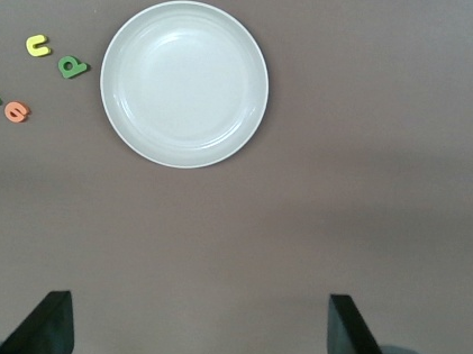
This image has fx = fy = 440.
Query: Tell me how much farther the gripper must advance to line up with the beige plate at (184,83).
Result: 383 mm
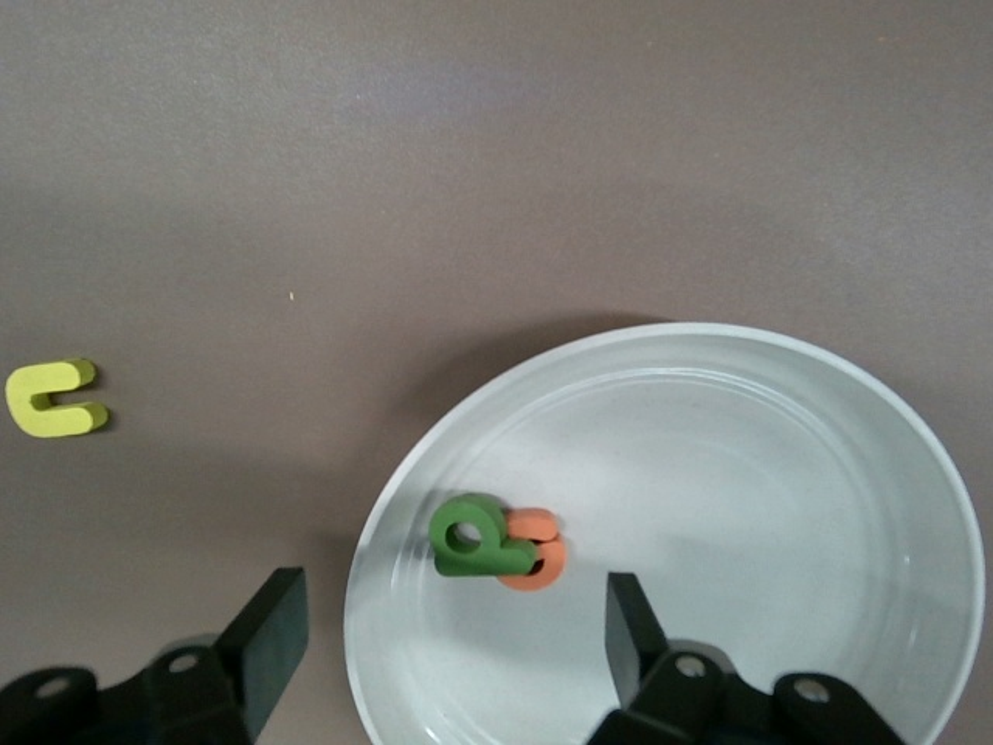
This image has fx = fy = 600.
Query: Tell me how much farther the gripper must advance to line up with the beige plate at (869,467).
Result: 24 mm
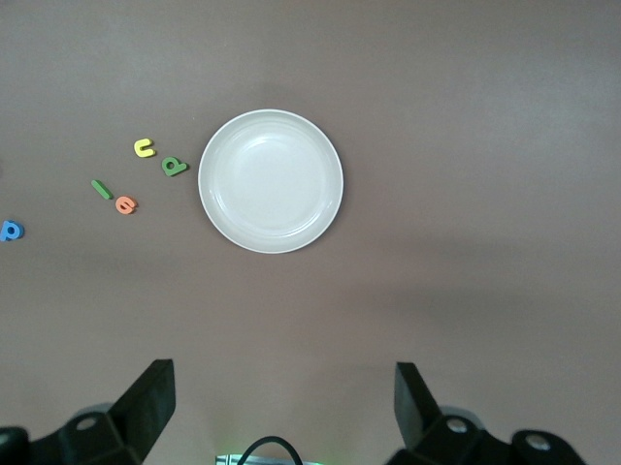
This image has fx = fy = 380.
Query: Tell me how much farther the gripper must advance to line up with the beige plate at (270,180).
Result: 384 mm
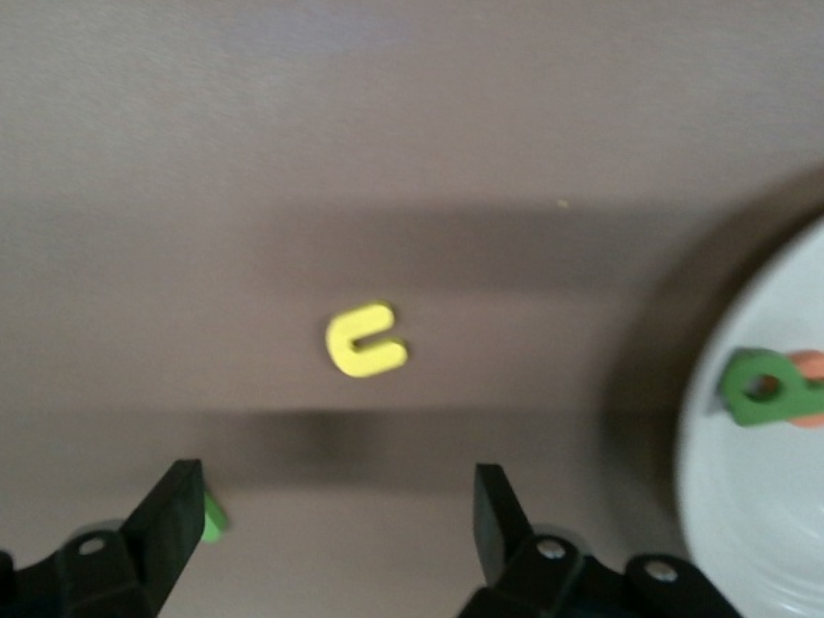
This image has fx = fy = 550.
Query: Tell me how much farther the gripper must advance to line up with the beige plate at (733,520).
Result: 32 mm
